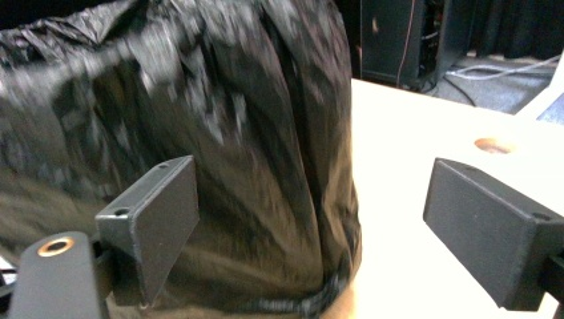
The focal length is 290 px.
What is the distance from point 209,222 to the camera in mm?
175

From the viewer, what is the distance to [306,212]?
7.50 inches

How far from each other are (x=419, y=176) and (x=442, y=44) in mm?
1573

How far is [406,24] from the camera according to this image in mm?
1473

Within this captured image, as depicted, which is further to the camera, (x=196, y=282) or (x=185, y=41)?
(x=196, y=282)

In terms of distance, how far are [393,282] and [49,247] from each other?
0.289 m

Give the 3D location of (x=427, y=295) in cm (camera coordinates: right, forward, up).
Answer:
(13.4, 26.4, -12.6)

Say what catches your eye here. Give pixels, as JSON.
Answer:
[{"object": "bag", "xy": [200, 153]}]

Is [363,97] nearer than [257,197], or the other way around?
[257,197]

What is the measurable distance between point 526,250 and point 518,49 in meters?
2.353

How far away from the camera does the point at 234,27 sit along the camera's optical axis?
5.73 inches

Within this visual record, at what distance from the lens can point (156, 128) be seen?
149 mm

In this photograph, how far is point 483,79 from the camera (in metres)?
1.753

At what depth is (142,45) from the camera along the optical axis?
142 millimetres

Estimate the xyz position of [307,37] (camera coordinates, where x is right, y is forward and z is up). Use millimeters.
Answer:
(15, 159, 67)

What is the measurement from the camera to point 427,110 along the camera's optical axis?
505 millimetres

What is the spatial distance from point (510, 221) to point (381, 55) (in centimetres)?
175.3

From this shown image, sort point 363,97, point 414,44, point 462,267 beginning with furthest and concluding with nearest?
point 414,44 → point 363,97 → point 462,267
